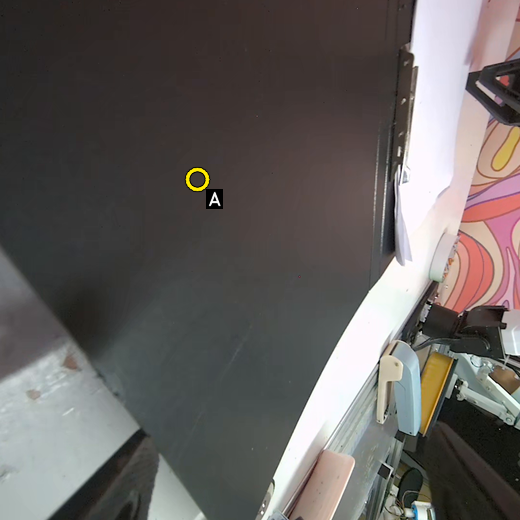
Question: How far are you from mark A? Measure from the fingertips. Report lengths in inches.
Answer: Distance is 3.2 in.

